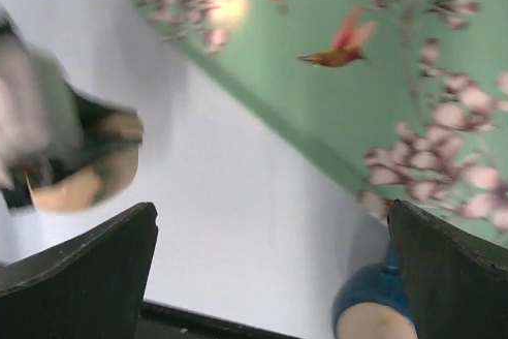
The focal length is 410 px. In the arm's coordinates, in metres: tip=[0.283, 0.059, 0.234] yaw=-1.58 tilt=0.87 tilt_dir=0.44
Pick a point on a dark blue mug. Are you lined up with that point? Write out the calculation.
Dark blue mug: at (372, 317)
Where the gripper would land if lowered vertically: (390, 150)
Offset right in the image ≈ 0.000 m
Offset up in the image ≈ -0.124 m
Image right, in the arm's axes = (cos(yaw), sin(yaw)) = (cos(-1.58), sin(-1.58)) = (-0.009, -1.000)
Image up, in the arm's axes = (-sin(yaw), cos(yaw)) = (1.000, -0.009)
Move = offset right · image right + offset up · image up = 0.000 · (-0.009, -1.000) + (-0.124) · (1.000, -0.009) = (-0.124, 0.001) m
Target = tip + move = (0.283, 0.059) + (-0.124, 0.001) = (0.159, 0.060) m
Distance to move = √((-0.124)² + 0.001²) = 0.124 m
Lined up (within 0.02 m)? 0.124 ≥ 0.02, so no
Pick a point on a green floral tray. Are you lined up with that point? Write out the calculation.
Green floral tray: at (418, 74)
Where the gripper would land if lowered vertically: (390, 150)
Offset right in the image ≈ 0.020 m
Offset up in the image ≈ 0.061 m
Image right, in the arm's axes = (cos(yaw), sin(yaw)) = (cos(-1.58), sin(-1.58)) = (-0.009, -1.000)
Image up, in the arm's axes = (-sin(yaw), cos(yaw)) = (1.000, -0.009)
Move = offset right · image right + offset up · image up = 0.020 · (-0.009, -1.000) + 0.061 · (1.000, -0.009) = (0.061, -0.021) m
Target = tip + move = (0.283, 0.059) + (0.061, -0.021) = (0.344, 0.038) m
Distance to move = √(0.061² + (-0.021)²) = 0.065 m
Lined up (within 0.02 m)? 0.065 ≥ 0.02, so no
